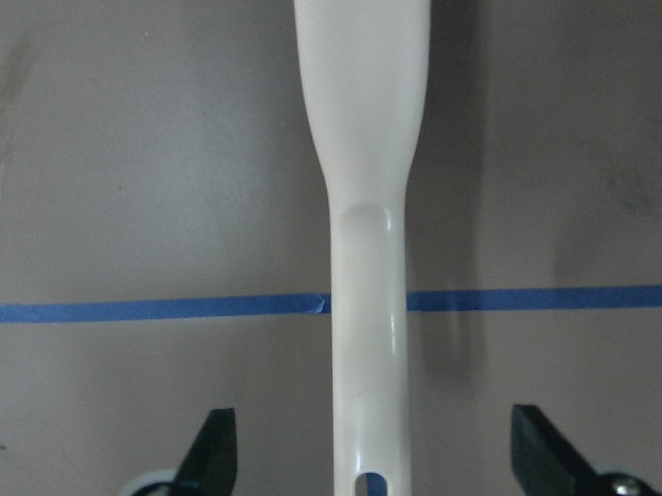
### am i right that pixel (155, 78) is further from camera than pixel (164, 288)
No

### I want the depth gap: how far behind pixel (342, 380) is pixel (305, 187)?
Around 0.055 m

### how far is it pixel (155, 78) to pixel (159, 71)
Around 0.003 m

### camera to pixel (576, 445) distance pls
Around 0.228 m

### Say the depth of pixel (159, 71).
Around 0.196 m

### Depth reading at pixel (93, 282)?
Around 0.235 m

### Not the pixel distance, the real one: how far is pixel (305, 187) from pixel (164, 288)?
Around 0.087 m

### How far is pixel (93, 282) away from pixel (342, 380)?
Around 0.149 m

